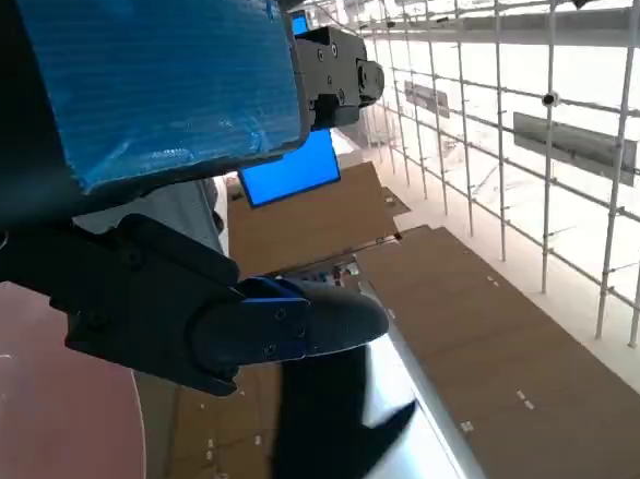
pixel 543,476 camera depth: 2.03 m.
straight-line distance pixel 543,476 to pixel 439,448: 0.57 m.
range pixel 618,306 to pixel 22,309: 3.70 m.
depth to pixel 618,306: 3.10 m.
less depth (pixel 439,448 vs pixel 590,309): Pixel 439,448.
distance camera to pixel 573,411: 2.26 m.
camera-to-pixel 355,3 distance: 5.00 m.
